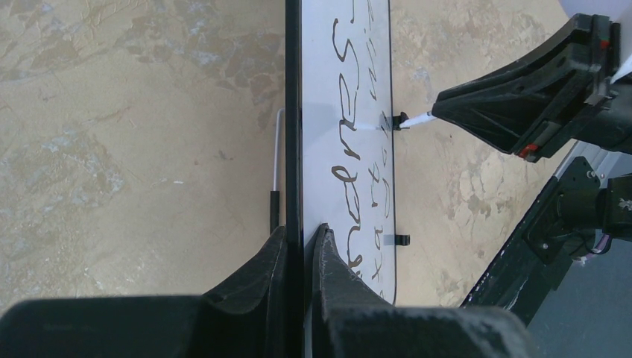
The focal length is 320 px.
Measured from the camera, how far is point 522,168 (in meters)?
0.513

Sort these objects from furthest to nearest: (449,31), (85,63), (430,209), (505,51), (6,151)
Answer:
(505,51), (449,31), (430,209), (85,63), (6,151)

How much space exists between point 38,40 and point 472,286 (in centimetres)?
59.0

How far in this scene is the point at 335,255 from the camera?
0.358ft

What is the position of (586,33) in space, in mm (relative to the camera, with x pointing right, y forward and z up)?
(184, 219, 102)

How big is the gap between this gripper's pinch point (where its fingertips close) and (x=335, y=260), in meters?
0.046

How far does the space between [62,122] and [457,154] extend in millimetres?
475

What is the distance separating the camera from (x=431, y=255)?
0.441 metres

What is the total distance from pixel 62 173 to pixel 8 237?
0.069 metres

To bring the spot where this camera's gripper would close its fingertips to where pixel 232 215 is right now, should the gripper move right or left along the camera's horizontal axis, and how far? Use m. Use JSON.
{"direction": "left", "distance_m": 0.089}

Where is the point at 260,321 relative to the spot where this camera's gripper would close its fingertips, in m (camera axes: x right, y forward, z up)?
(-0.005, -0.083, -0.005)

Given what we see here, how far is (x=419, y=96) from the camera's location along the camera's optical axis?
0.448 meters

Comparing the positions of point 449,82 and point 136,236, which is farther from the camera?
point 449,82

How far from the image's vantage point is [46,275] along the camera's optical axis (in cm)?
28.9

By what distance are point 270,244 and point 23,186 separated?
0.994 ft

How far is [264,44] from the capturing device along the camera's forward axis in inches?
14.70

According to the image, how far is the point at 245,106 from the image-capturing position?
36.2 centimetres

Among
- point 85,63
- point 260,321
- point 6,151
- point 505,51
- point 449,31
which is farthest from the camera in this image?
point 505,51

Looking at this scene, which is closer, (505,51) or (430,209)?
(430,209)

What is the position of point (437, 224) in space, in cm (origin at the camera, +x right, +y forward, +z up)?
(16.4, 44.8, -5.9)

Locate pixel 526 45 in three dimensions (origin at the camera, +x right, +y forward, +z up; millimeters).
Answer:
(346, 533, 230)

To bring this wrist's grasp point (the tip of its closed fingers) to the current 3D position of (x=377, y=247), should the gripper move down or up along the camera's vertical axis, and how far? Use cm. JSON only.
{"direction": "down", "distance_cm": 3.3}

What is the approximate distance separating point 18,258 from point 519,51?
70.6 cm

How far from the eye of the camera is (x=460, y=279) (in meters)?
0.457

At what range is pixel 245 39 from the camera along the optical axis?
0.366 meters

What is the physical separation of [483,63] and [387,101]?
0.242 meters

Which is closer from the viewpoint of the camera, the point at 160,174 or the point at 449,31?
the point at 160,174
